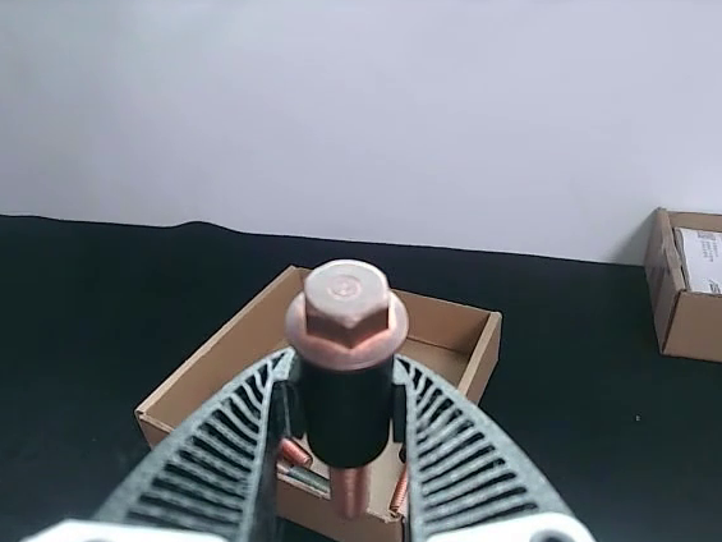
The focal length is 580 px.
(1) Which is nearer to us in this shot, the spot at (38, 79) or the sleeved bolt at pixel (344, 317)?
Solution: sleeved bolt at pixel (344, 317)
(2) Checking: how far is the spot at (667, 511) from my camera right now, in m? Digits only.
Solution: 0.286
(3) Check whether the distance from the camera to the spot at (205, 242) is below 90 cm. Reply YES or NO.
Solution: YES
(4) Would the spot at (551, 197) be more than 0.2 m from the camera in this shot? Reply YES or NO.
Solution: YES
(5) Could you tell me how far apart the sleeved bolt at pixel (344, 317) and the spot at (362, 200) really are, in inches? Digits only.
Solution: 15.4
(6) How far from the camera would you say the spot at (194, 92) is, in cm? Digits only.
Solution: 47.8
